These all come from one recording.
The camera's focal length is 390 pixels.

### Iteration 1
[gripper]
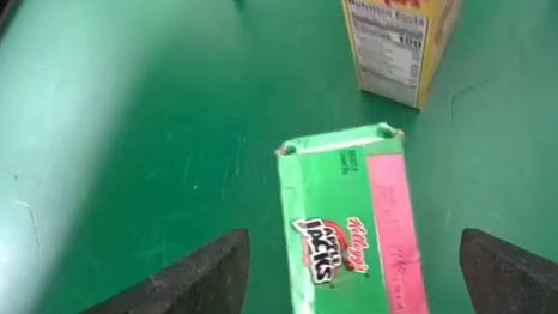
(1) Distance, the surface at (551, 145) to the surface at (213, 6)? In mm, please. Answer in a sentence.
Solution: The actual distance between the surface at (551, 145) and the surface at (213, 6) is close to 254 millimetres.
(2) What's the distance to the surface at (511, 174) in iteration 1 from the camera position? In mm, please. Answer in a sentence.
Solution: Relative to the camera, the surface at (511, 174) in iteration 1 sits at a depth of 219 millimetres.

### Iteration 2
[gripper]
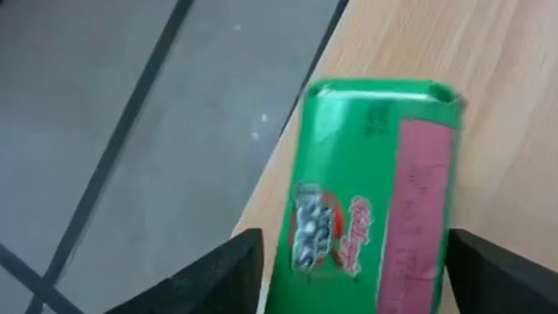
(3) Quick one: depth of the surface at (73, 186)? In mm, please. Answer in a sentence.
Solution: From the lens, the surface at (73, 186) is about 1668 millimetres away.
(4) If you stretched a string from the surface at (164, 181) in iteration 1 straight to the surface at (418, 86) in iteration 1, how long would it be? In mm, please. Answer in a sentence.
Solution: The estimated distance from the surface at (418, 86) in iteration 1 to the surface at (164, 181) in iteration 1 is 181 millimetres.
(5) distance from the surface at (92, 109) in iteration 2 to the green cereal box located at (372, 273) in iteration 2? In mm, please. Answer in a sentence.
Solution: distance from the surface at (92, 109) in iteration 2 to the green cereal box located at (372, 273) in iteration 2 is roughly 1816 millimetres

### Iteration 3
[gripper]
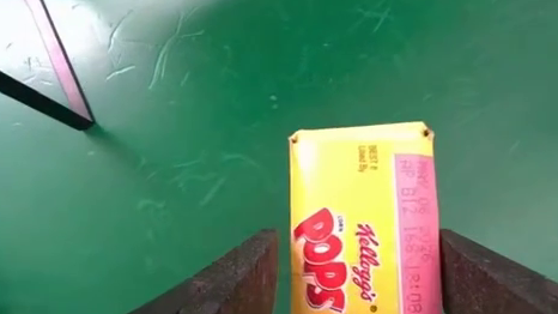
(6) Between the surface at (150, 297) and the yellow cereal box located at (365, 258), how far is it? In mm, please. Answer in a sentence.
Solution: The distance separating the yellow cereal box located at (365, 258) and the surface at (150, 297) is roughly 181 millimetres.
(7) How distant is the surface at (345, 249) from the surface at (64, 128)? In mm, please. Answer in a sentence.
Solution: From the surface at (64, 128) to the surface at (345, 249) it is 249 millimetres.
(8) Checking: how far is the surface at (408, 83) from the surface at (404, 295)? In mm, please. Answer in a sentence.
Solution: Taking depth into account, the surface at (408, 83) and the surface at (404, 295) are 174 millimetres apart.
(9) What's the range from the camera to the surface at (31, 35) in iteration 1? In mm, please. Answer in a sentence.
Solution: The estimated depth of the surface at (31, 35) in iteration 1 from the camera is 349 millimetres.
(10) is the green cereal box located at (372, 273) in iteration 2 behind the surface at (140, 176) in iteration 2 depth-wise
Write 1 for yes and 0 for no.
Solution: 0
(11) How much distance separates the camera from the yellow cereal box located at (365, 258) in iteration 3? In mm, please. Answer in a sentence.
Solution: The yellow cereal box located at (365, 258) in iteration 3 sits 94 millimetres from the camera.
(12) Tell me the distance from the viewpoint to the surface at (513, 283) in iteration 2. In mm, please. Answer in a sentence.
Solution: Seen from the camera, the surface at (513, 283) in iteration 2 lies at a depth of 70 millimetres.
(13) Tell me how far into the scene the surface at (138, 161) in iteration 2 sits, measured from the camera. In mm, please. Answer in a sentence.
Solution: The camera sees the surface at (138, 161) in iteration 2 at a depth of 1558 millimetres.
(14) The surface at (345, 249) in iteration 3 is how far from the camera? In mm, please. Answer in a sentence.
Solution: Judging by eye, the surface at (345, 249) in iteration 3 is 96 millimetres from the camera.
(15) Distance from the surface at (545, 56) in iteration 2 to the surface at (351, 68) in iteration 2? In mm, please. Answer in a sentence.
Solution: Between the surface at (351, 68) in iteration 2 and the surface at (545, 56) in iteration 2, the distance is 101 millimetres.
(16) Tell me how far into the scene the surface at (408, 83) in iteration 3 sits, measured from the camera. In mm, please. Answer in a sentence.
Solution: In camera coordinates, the surface at (408, 83) in iteration 3 has a depth of 236 millimetres.
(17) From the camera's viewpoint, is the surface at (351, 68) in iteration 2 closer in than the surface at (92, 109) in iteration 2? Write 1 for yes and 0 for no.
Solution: 1
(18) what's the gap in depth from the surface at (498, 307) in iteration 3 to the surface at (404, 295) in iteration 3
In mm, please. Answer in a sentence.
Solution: Depth-wise, the surface at (404, 295) in iteration 3 exceeds the surface at (498, 307) in iteration 3 by 22 millimetres.
